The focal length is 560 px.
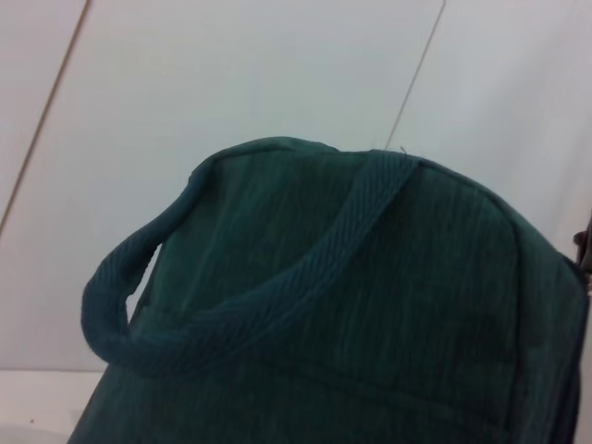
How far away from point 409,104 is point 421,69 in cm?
3.9

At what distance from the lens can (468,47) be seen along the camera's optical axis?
68.2 centimetres

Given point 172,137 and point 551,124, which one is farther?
point 551,124

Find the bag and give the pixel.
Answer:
[398, 306]

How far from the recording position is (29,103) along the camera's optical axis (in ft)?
1.169

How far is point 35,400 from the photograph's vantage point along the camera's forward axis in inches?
14.42

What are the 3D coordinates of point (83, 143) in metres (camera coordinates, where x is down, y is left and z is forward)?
(-0.055, 0.141, 0.387)

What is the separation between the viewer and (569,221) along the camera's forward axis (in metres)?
1.160

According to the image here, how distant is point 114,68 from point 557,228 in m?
0.984

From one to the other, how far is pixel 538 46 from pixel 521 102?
0.079m

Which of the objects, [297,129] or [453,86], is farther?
[453,86]

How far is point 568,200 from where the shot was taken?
111.2cm

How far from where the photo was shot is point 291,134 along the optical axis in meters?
0.521

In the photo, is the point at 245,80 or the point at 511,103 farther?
the point at 511,103

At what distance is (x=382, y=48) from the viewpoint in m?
0.571

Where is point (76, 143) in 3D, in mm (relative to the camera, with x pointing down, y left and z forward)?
(-55, 144, 383)

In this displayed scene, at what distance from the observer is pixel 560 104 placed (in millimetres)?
927

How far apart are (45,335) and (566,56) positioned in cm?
84.4
